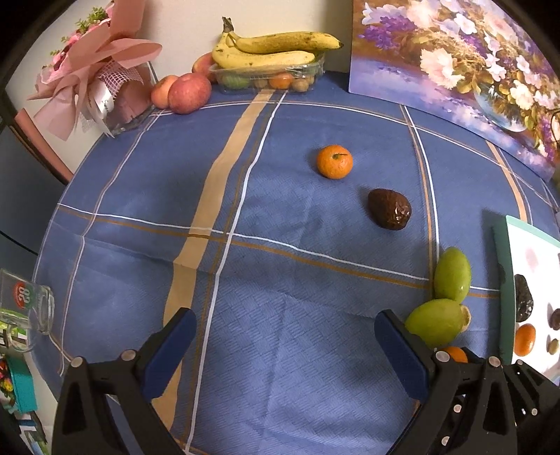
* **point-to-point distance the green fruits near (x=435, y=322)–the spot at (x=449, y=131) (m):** 0.309
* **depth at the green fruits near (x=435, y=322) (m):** 0.118
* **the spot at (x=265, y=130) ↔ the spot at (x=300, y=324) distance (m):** 0.221
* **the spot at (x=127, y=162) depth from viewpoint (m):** 0.250
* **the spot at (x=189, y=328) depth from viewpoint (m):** 0.096
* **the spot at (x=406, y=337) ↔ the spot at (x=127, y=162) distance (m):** 0.381
